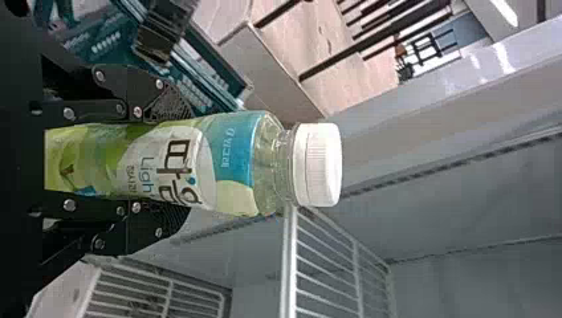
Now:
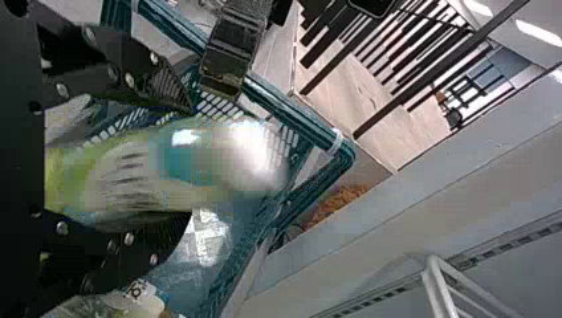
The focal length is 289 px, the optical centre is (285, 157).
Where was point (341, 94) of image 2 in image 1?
[298, 32]
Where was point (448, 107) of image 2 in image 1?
[404, 62]
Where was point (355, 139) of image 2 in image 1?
[300, 82]
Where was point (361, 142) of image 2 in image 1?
[305, 85]
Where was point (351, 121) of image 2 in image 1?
[301, 63]
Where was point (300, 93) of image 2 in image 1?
[254, 26]
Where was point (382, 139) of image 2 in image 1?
[327, 85]
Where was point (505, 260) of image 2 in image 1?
[345, 205]
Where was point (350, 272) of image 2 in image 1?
hidden
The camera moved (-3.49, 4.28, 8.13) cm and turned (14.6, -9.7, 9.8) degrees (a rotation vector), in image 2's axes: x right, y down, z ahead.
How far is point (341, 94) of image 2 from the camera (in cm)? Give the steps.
In image 1: (298, 32)
Lens distortion: small
Corrected for the turn = (298, 32) rotated by (-14.6, 9.7, -9.8) degrees = (331, 106)
Shift in y = 106 − 94 = 12 px
Pixels from centre = 106 − 157 = -51 px
Depth = (focal length × move down − pixels from centre × move ahead) ÷ shift = (289 × 4.28 − (-51) × 8.13) ÷ 12 = (1236.92 − (-414.63)) ÷ 12 = 1651.55 ÷ 12 = 137.6 cm
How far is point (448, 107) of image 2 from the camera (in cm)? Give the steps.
In image 1: (404, 62)
Lens distortion: small
Corrected for the turn = (404, 62) rotated by (-14.6, 9.7, -9.8) degrees = (444, 111)
Shift in x = 444 − 448 = -4 px, too small to triangulate
Estimated depth ≈ 482.7 cm
